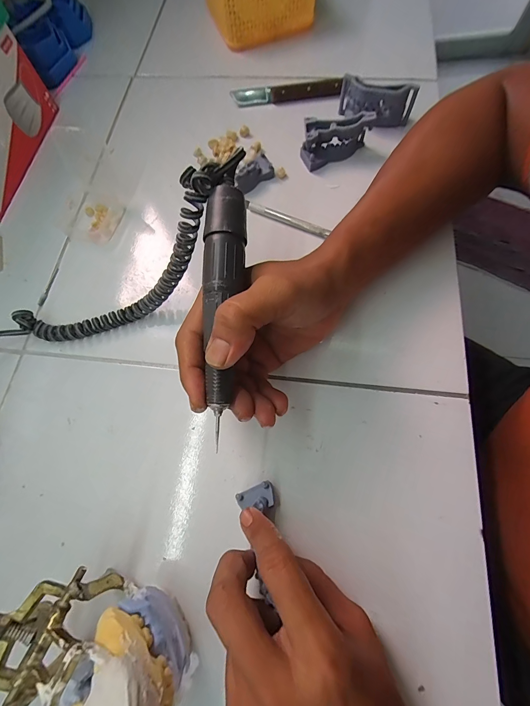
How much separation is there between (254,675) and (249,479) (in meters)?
0.113

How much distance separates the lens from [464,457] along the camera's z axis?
24.2 cm

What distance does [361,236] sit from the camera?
23.8 centimetres

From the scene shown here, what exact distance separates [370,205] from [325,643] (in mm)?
282

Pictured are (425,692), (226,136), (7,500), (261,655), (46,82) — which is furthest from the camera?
(46,82)

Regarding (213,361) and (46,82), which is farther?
(46,82)

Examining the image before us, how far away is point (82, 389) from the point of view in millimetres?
280

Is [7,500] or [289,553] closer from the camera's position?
[289,553]

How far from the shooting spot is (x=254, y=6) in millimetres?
378

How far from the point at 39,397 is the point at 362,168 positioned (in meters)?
0.404

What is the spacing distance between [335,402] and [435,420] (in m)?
0.081

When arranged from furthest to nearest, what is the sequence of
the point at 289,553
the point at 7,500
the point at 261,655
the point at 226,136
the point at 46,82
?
the point at 46,82, the point at 226,136, the point at 7,500, the point at 289,553, the point at 261,655

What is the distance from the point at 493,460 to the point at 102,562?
1.324ft

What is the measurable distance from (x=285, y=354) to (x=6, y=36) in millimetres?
440

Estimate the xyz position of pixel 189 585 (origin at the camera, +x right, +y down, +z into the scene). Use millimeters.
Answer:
(-55, 170, 227)

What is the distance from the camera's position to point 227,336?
7.04 inches

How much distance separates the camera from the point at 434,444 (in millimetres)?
247

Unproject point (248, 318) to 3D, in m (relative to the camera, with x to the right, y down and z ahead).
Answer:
(-0.009, -0.020, 0.176)

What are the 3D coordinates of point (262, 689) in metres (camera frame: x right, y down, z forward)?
(-0.001, 0.156, 0.144)

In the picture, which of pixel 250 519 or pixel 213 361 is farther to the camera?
pixel 250 519

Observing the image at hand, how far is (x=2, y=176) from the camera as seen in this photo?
33.6cm

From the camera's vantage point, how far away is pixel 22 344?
0.296 metres

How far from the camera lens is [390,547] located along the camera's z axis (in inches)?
8.84
